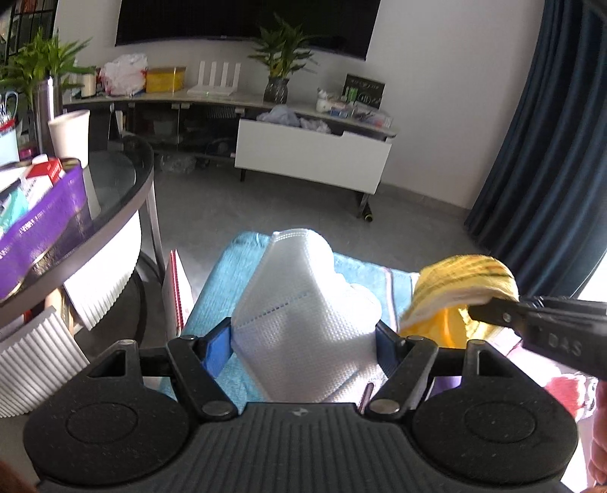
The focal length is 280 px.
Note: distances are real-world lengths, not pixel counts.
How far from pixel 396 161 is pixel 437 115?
372mm

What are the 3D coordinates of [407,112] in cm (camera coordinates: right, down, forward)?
(56.4, -77.9, 129.4)

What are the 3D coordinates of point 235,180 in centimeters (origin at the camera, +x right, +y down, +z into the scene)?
(-34.0, -40.0, 139.0)

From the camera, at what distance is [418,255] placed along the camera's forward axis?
4.018 feet

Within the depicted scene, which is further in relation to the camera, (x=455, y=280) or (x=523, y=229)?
(x=523, y=229)

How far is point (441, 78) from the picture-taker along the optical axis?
3.732 ft

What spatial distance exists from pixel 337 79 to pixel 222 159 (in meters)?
0.704

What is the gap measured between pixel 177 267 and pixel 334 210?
883 mm

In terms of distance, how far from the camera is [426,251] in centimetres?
125.8

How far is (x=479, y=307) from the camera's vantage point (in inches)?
6.11

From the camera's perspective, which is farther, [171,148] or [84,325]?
[171,148]

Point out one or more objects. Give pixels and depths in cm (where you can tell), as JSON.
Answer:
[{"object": "yellow cloth", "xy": [463, 281], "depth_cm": 16.4}, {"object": "blue towel", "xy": [224, 281], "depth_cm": 36.1}, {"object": "dark curtain", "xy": [550, 152]}, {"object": "TV stand", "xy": [311, 152], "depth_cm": 105.0}, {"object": "white vase", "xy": [72, 133]}, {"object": "round glass table", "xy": [125, 197]}]

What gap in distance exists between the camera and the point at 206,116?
1.139 metres

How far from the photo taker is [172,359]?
80 mm

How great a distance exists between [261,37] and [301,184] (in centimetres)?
81.1

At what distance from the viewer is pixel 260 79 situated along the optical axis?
1.208 m

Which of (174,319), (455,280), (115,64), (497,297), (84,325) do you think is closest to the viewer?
(497,297)

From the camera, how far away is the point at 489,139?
4.246 ft
